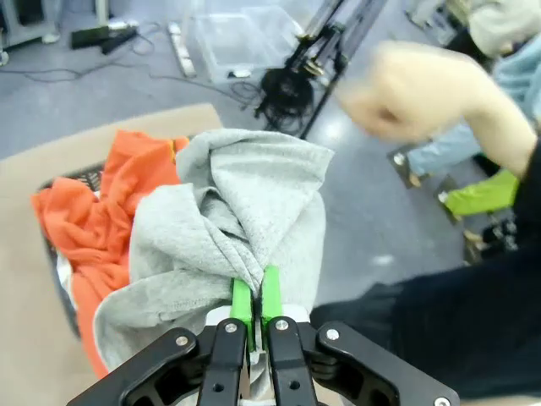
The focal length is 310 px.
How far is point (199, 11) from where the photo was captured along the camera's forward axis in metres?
1.905

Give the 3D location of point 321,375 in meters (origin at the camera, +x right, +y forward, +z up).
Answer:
(0.017, 0.094, -0.056)

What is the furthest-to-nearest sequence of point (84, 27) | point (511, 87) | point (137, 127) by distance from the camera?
point (84, 27) → point (511, 87) → point (137, 127)

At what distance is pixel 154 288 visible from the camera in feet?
0.461

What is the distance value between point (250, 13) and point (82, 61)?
1.175 m

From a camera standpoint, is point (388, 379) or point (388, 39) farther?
point (388, 39)

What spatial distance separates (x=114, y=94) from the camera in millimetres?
1484

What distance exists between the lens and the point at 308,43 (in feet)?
3.705

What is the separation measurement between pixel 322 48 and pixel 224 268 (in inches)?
44.83

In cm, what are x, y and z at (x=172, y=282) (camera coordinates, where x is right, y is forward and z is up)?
(-4.7, 14.0, -3.5)

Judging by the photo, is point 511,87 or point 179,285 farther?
point 511,87

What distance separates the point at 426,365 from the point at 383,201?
1.398 m

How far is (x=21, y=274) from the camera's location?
1.269ft

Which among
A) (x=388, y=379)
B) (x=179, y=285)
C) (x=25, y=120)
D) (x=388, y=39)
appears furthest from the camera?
(x=388, y=39)

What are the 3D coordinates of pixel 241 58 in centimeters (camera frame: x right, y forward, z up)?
(-18.9, 182.7, 97.7)

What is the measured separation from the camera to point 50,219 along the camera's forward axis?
31.0cm

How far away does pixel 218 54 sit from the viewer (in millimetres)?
1785

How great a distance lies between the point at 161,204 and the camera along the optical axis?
15.9cm

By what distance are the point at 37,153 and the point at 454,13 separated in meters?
4.154

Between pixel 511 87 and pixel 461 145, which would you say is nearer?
pixel 511 87

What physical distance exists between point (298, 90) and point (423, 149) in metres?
0.881

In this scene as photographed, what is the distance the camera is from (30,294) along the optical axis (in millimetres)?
382

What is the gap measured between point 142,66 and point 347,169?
1391mm
